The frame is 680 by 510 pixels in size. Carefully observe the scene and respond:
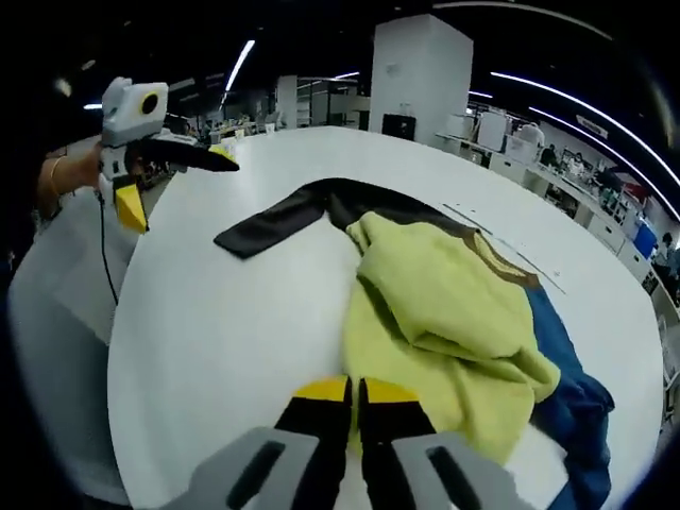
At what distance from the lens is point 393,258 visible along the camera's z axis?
19.2 centimetres

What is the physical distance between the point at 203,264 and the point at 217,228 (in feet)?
0.29

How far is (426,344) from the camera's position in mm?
151

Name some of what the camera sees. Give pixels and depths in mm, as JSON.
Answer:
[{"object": "round white table", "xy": [223, 319], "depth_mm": 179}, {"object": "thin pale strip", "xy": [507, 248], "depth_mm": 298}]

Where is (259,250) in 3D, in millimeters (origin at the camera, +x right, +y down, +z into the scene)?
(-113, -28, 258)

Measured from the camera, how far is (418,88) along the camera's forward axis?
1.86m

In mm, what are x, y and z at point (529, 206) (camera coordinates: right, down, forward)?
(531, -198, 492)

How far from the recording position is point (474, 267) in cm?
24.0

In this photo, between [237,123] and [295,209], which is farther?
[237,123]

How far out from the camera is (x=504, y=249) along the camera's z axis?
11.59 inches

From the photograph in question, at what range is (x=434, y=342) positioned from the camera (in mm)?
151

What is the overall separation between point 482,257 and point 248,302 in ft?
0.94

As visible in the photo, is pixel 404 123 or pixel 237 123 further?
pixel 237 123

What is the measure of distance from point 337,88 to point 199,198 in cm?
603.3

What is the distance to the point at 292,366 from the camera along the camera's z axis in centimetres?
15.5

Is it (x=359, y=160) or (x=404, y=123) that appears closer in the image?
(x=359, y=160)

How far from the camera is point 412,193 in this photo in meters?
0.42

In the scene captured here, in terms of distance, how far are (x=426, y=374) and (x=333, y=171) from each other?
1.634 feet
